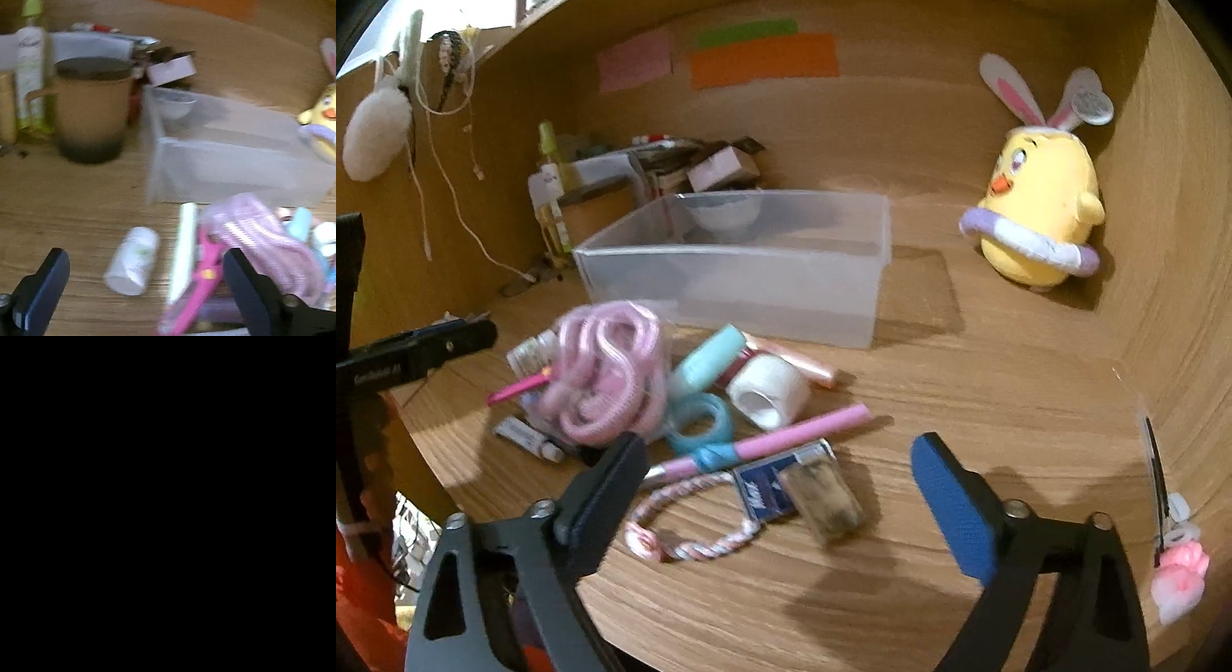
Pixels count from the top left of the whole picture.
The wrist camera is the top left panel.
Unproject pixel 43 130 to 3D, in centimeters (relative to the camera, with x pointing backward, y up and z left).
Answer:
(-28.4, 5.2, 16.1)

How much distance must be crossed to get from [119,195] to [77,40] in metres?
0.197

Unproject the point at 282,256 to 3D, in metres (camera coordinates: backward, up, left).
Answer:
(-0.158, -0.064, -0.087)

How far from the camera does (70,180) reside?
0.821 feet

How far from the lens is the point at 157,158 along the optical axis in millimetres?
208

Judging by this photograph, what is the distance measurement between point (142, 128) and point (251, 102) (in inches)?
11.10

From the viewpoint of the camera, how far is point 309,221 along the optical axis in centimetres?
22.5

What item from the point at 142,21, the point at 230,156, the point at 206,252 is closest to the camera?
the point at 206,252

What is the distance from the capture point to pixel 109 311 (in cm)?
14.5

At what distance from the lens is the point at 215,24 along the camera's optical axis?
38.9cm

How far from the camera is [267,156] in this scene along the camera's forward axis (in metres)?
0.227

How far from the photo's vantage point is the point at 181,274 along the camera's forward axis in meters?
0.169

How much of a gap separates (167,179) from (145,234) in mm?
65

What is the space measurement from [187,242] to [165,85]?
27.1cm

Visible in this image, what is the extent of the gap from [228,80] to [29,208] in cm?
42.0

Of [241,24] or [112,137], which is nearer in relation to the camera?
[112,137]

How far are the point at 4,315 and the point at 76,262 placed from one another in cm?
12.3

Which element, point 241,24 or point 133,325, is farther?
point 241,24

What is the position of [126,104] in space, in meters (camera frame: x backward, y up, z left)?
(-0.273, 0.074, 0.047)

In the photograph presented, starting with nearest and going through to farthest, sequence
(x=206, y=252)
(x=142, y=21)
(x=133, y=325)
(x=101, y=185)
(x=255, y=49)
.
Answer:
1. (x=133, y=325)
2. (x=206, y=252)
3. (x=101, y=185)
4. (x=142, y=21)
5. (x=255, y=49)

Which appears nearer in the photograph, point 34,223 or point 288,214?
point 34,223

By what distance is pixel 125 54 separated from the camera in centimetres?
27.7

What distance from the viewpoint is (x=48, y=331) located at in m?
0.119
